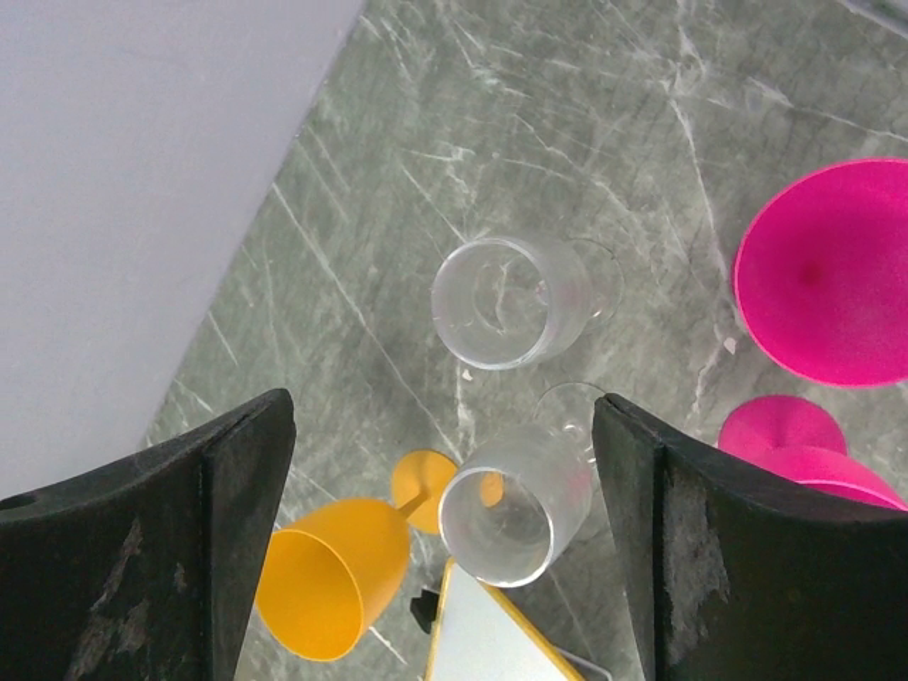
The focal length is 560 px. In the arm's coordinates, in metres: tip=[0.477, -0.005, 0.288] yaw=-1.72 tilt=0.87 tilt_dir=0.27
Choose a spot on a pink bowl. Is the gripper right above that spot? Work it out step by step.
Pink bowl: at (820, 263)
Spot straight below the gripper: (626, 322)
Gap right in the image ~ 0.111 m
Gap up in the image ~ 0.041 m
Image right, in the arm's axes = (cos(yaw), sin(yaw)) = (cos(-1.72), sin(-1.72)) = (-0.149, -0.989)
Image up, in the arm's axes = (-sin(yaw), cos(yaw)) = (0.989, -0.149)
Move = gap right * image right + gap up * image up = 0.111 * (-0.149, -0.989) + 0.041 * (0.989, -0.149) = (0.024, -0.116) m
Goal = tip + move = (0.477, -0.005) + (0.024, -0.116) = (0.501, -0.121) m
Length of the move = sqrt(0.024**2 + (-0.116)**2) = 0.118 m
Lined up (within 0.02 m)? 0.118 >= 0.02, so no
